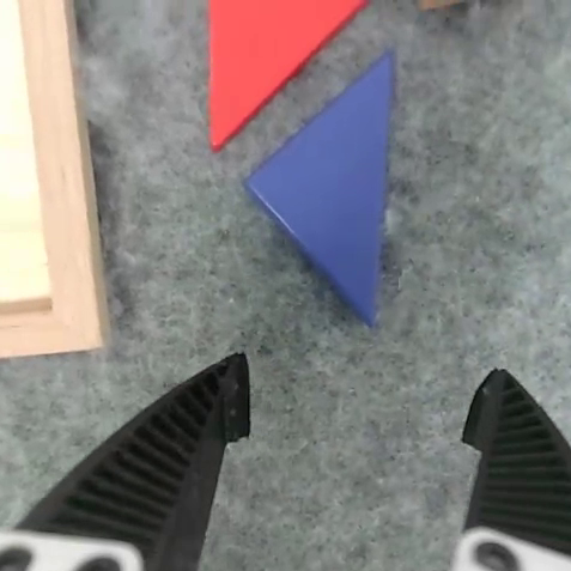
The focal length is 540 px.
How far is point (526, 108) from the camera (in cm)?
14.3
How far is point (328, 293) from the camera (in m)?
0.142
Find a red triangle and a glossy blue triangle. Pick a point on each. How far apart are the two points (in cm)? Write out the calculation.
Red triangle: pixel (262, 41), depth: about 12.7 cm
Glossy blue triangle: pixel (321, 186), depth: about 13.1 cm
Gap across the image: about 3.6 cm
Depth gap = 13.1 - 12.7 = 0.4 cm
Distance = sqrt(gap across the image^2 + depth gap^2) = sqrt(3.6^2 + 0.4^2) = 3.6 cm
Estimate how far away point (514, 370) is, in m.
0.149
